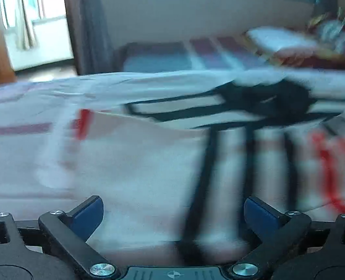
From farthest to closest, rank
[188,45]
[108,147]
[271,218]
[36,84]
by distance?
[188,45], [36,84], [108,147], [271,218]

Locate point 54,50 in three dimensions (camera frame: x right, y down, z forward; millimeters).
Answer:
(-1669, -1263, 2996)

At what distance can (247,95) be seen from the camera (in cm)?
31.2

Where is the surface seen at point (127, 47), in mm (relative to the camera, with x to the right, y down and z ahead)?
(-331, -676, 1664)

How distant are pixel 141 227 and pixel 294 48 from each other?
1.29 meters

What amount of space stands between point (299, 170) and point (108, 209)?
0.536ft

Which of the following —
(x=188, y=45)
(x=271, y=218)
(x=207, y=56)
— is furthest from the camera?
(x=188, y=45)

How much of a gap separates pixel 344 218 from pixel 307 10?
217.5 cm

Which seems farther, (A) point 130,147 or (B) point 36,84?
(B) point 36,84

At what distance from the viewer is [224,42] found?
63.81 inches

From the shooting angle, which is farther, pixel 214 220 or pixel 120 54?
pixel 120 54

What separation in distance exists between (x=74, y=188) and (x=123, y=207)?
0.05 meters

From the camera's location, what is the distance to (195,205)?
175 millimetres

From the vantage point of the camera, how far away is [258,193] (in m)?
0.18

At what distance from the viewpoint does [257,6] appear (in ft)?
5.26

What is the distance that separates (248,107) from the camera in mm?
289

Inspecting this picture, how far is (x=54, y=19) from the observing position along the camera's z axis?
2837 mm

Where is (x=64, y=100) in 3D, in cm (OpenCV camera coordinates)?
(-15.2, -5.6, 31.9)

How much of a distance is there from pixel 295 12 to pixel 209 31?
77.6 cm

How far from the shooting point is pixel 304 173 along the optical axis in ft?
0.62

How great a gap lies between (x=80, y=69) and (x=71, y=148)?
1657mm

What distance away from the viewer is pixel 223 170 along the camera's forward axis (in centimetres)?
20.3

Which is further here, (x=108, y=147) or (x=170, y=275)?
(x=108, y=147)
